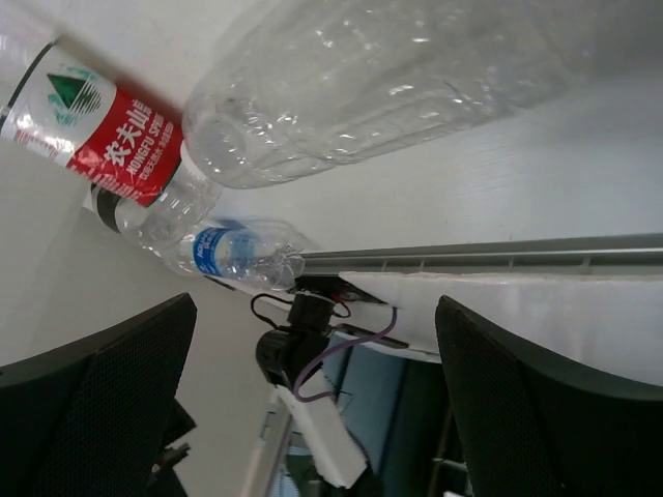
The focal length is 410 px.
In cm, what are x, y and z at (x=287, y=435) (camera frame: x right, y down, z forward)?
(-10.8, 44.0, 98.3)

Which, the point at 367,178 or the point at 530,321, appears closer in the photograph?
the point at 367,178

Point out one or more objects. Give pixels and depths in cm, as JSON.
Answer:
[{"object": "unlabelled bottle", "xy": [383, 83], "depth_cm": 19.1}]

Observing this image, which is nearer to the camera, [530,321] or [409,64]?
[409,64]

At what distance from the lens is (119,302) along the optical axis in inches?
28.72

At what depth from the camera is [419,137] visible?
221 millimetres

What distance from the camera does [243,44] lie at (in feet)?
0.637

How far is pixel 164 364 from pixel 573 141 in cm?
19.7

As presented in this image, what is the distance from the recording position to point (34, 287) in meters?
0.642

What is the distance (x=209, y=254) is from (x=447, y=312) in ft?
1.176

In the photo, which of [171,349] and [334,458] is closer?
[171,349]

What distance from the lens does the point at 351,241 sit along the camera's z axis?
1.344ft

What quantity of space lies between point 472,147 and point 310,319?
15.96 inches

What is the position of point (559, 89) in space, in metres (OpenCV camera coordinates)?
(0.093, -0.067, 0.164)

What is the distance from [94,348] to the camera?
0.298 ft

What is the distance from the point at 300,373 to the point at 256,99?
1.302ft

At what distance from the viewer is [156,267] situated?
782mm

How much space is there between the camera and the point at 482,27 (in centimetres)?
14.9
